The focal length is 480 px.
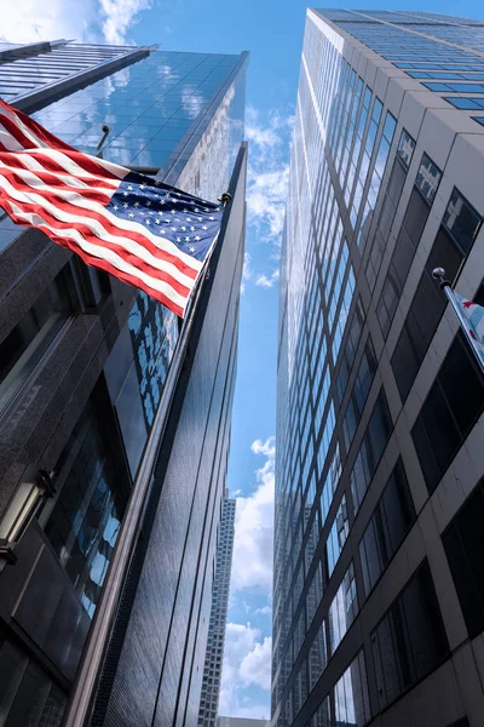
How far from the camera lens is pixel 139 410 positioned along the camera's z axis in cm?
1886

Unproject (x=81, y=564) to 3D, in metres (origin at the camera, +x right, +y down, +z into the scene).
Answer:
(-4.65, 5.81, 13.88)

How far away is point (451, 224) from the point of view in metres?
17.5

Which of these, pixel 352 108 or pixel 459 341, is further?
pixel 352 108

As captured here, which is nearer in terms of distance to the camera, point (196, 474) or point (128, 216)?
point (128, 216)

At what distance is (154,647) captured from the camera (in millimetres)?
18875

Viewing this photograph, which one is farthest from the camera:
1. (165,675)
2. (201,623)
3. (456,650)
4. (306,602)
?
(201,623)

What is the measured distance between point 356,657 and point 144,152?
2698 cm

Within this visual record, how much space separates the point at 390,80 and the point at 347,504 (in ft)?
78.9

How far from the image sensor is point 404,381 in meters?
21.0

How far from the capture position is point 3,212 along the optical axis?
1227cm

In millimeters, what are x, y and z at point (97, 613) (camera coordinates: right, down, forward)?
(-1266, 2188, 4188)

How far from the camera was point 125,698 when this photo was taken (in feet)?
42.3

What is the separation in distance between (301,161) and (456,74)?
53.4 meters

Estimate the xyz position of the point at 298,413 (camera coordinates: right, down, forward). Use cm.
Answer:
(697, 622, 5928)

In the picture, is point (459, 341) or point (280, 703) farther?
point (280, 703)

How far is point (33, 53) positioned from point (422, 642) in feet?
171

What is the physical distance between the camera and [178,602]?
2922 cm

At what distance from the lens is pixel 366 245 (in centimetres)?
3030

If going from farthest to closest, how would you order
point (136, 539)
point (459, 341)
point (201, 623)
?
point (201, 623) → point (459, 341) → point (136, 539)

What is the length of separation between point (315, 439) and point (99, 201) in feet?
123

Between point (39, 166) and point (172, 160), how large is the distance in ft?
52.2

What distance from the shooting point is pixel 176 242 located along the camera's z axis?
8055mm
